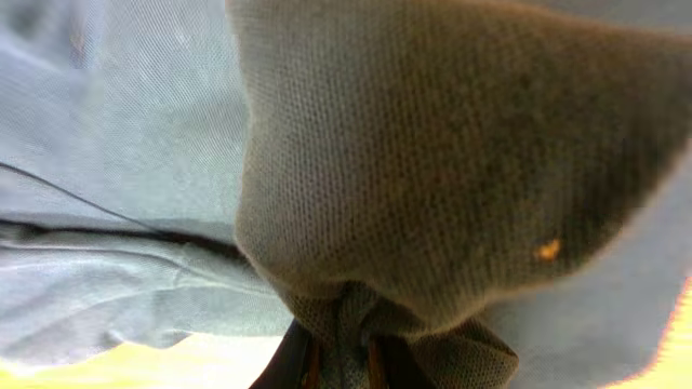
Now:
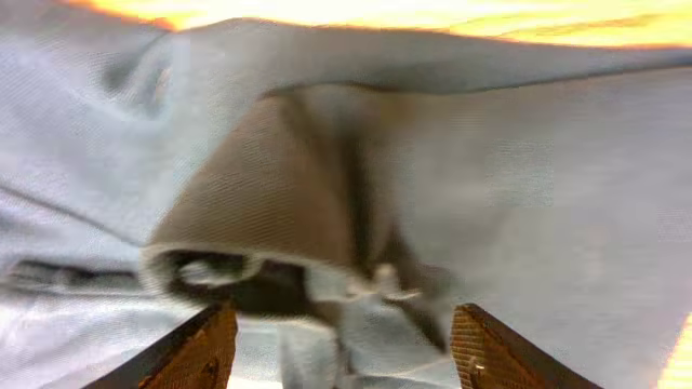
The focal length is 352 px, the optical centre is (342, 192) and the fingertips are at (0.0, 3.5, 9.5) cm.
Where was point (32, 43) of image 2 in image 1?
out of view
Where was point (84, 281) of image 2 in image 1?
[38, 235]
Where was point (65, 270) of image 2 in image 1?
[20, 226]
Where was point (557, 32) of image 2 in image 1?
out of view
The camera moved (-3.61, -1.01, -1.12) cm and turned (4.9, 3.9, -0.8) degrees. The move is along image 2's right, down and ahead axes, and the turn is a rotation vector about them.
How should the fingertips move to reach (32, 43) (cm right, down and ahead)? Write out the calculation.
In image 1: out of view, so can't triangulate
Estimated depth ≈ 13.7 cm
Right of the camera ≈ -12.2 cm
Down from the camera ≈ -5.9 cm
Offset = (right, down, depth) − fingertips = (-12.2, -5.9, 13.7) − (0.0, 3.5, 9.5) = (-12.2, -9.4, 4.2) cm
Would the fingertips close on that exact spot? no
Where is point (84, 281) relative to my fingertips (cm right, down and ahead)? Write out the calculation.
In image 1: (38, 235)
Lens distortion: small
With the camera's turn undone = (38, 235) rotated by (-4.9, -3.9, 0.8) degrees = (-12, 265)
Disparity in x = -12 − 84 = -96 px
Pixels from centre = -12 − 342 = -354 px
Depth = (focal length × move right − pixels from centre × move ahead) ÷ disparity = (352 × (-3.61) − (-354) × (-1.12)) ÷ (-96) = (-1270.72 − 396.48) ÷ (-96) = -1667.2 ÷ (-96) = 17.4 cm
Right of the camera = (x − centre x) × depth ÷ focal length = (84 − 342) × 17.4 ÷ 352 = -12.8 cm
Down from the camera = (y − centre y) × depth ÷ focal length = (281 − 192) × 17.4 ÷ 352 = 4.4 cm
Offset = (right, down, depth) − fingertips = (-12.8, 4.4, 17.4) − (0.0, 3.5, 9.5) = (-12.8, 0.9, 7.9) cm
Would the fingertips close on that exact spot? no
